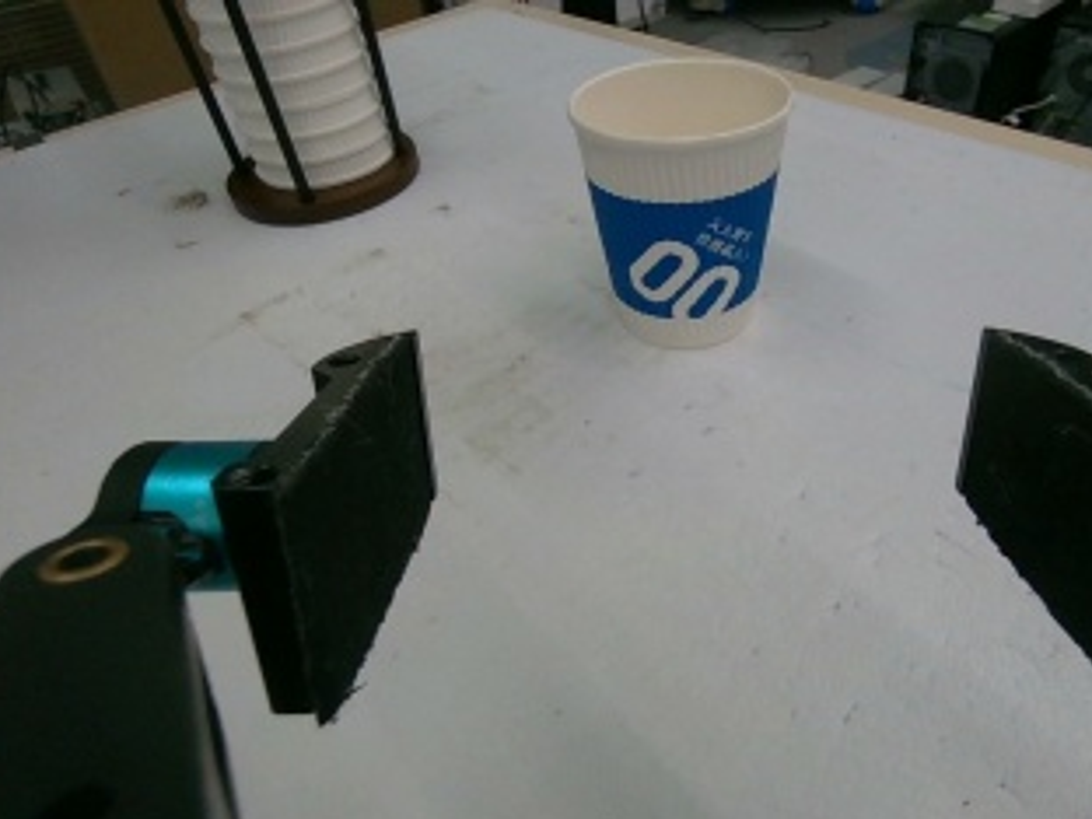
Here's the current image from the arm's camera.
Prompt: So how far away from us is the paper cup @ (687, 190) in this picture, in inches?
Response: 10.0 inches.

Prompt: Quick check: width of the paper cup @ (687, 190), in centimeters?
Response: 6.4 centimeters.

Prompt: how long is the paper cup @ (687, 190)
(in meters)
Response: 0.109 meters.

